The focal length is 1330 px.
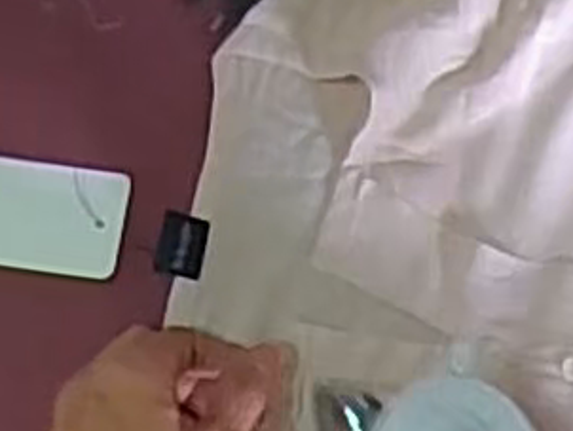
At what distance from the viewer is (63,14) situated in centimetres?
58.7

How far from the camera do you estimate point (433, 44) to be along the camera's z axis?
1.831ft

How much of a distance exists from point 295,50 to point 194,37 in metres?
0.04

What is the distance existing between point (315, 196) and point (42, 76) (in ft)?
0.43

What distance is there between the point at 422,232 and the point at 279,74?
0.298 feet

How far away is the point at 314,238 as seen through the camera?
21.69 inches

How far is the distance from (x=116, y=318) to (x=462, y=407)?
178 mm

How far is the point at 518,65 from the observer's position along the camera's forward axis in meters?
0.56

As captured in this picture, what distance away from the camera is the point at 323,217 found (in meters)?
0.55

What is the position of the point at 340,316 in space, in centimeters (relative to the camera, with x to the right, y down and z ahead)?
(2.2, 4.1, 54.4)

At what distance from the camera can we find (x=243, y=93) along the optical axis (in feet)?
1.87

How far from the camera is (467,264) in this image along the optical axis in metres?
0.54

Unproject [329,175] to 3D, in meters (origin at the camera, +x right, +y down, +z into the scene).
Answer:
(0.018, -0.017, 0.558)

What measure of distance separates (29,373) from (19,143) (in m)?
0.10

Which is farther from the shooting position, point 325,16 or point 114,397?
point 325,16

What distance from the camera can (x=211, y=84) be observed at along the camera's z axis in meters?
0.57

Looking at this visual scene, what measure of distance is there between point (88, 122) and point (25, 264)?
6.8 cm

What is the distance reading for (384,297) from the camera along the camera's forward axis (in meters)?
0.54

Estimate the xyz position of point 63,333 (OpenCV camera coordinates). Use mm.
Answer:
(-91, 48, 545)
